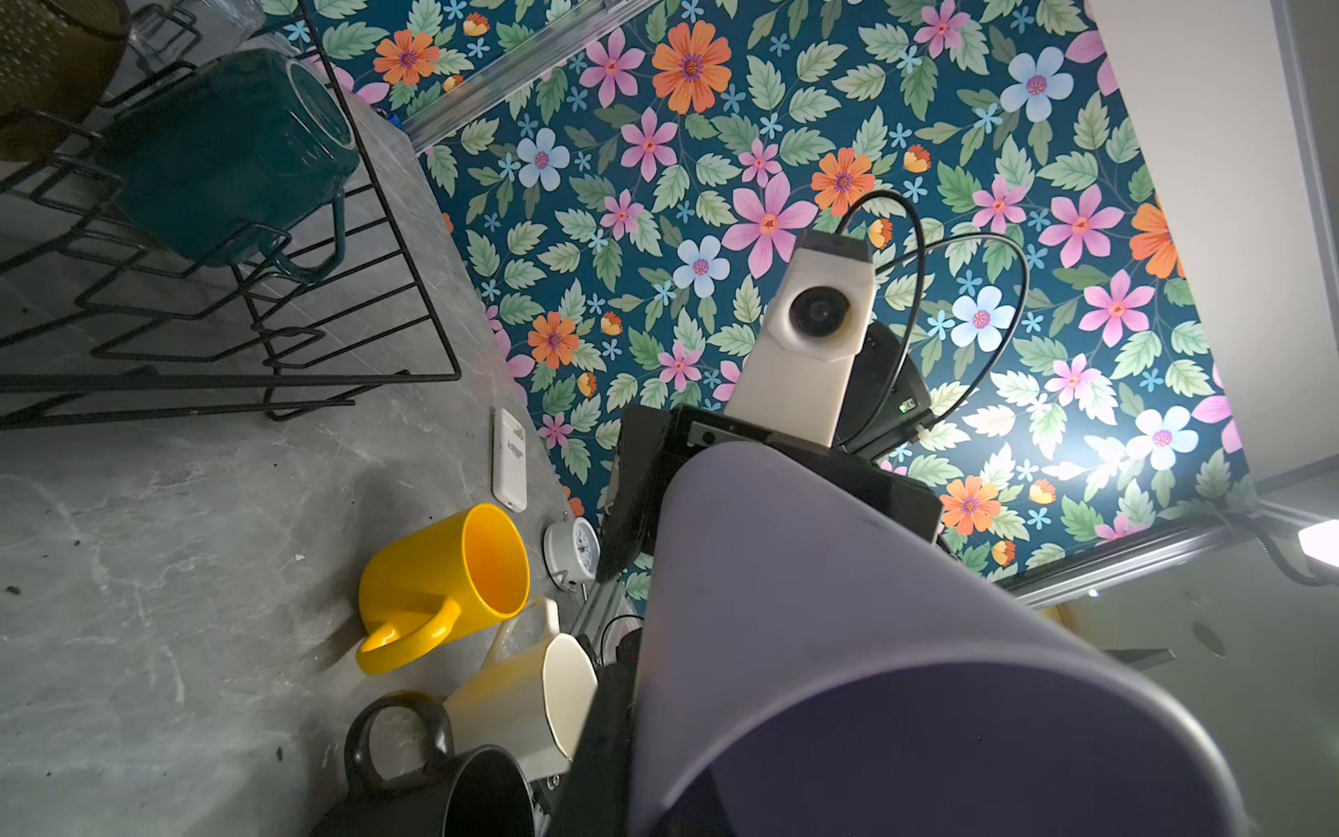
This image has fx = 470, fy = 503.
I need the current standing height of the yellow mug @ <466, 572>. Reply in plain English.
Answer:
Its top is 0.098m up.
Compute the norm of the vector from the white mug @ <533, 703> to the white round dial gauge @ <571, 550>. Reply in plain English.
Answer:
0.298m
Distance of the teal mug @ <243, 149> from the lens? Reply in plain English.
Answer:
About 0.253m from the camera.
